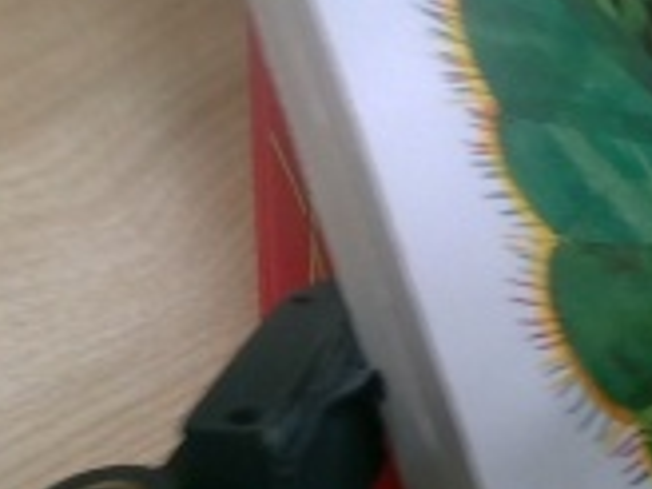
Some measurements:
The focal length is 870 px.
In this picture, how far from the camera is the book at (x=646, y=204) (cm)?
8.8
Where along the depth axis is the surface at (x=101, y=268), counting from the camera (cm)?
14.7
i need the depth for the surface at (x=590, y=101)
(in cm)
9.0
Would you say the surface at (x=427, y=320) or the surface at (x=69, y=256) is farther from the camera?
surface at (x=69, y=256)
The surface at (x=196, y=153) is less than 10 cm from camera, true? (Y/N)
N.
Kindly provide the distance between the book at (x=646, y=204) and the surface at (x=69, y=256). (in cm)
9.3
Please report the distance between the lens and the surface at (x=161, y=172). (in cm)
15.3
In the actual world, the surface at (x=161, y=172) is how far from the surface at (x=427, y=320) (cm)?
8.4
